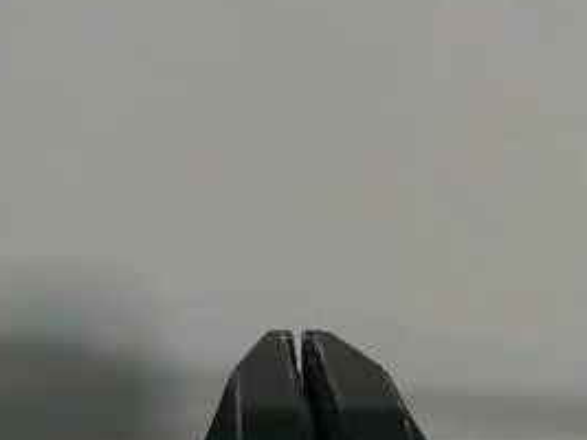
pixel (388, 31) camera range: 31.4 cm.
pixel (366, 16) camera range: 31.6 cm.
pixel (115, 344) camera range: 28.5 cm.
